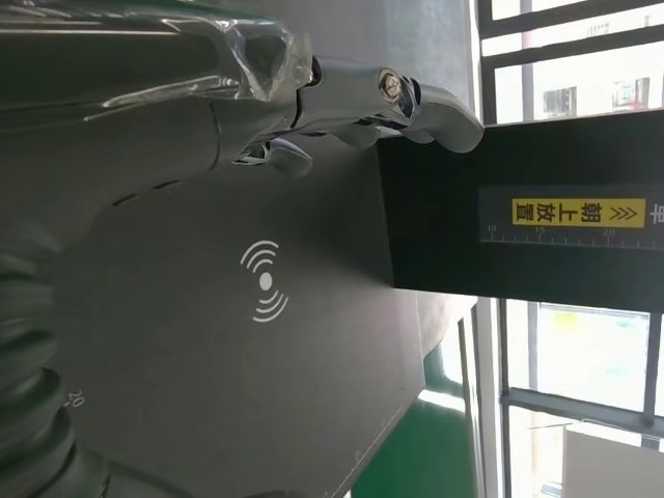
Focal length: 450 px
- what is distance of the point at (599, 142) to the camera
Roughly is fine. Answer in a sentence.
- The point at (599, 142) sits 31cm from the camera.
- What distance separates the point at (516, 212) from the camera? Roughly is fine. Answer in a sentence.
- The camera is separated from the point at (516, 212) by 35cm.
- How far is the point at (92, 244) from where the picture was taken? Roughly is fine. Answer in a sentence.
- From the lens, the point at (92, 244) is about 19cm away.
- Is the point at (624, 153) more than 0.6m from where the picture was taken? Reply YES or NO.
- NO.
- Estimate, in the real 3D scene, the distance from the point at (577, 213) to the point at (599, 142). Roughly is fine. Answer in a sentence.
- As the crow flies, the point at (577, 213) to the point at (599, 142) is 5cm.
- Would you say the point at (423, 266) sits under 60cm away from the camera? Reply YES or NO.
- YES.
